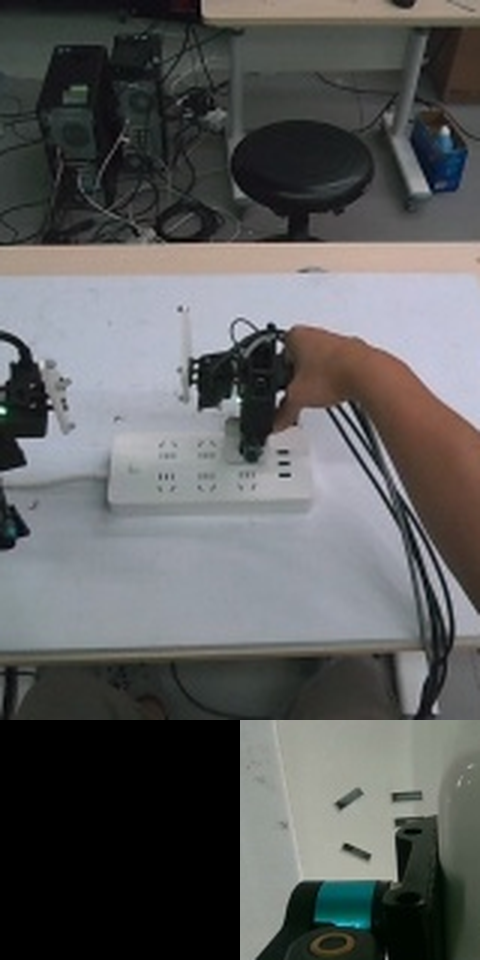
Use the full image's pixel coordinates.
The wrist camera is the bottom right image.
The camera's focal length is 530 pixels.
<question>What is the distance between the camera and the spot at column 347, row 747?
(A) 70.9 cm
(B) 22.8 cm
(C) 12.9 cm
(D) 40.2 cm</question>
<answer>(C) 12.9 cm</answer>
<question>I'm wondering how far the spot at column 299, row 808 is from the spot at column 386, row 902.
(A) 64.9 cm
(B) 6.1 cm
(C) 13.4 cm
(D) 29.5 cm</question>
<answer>(B) 6.1 cm</answer>
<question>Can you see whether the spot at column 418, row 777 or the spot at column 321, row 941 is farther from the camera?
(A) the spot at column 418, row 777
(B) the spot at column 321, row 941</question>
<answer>(A) the spot at column 418, row 777</answer>
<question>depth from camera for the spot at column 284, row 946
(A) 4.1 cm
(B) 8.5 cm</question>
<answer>(B) 8.5 cm</answer>
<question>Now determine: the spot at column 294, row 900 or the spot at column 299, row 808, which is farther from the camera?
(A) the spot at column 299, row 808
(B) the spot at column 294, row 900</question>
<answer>(A) the spot at column 299, row 808</answer>
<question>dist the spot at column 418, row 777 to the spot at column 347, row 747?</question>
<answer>1.8 cm</answer>
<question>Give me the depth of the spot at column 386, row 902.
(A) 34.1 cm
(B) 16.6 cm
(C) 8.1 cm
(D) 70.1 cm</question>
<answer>(C) 8.1 cm</answer>
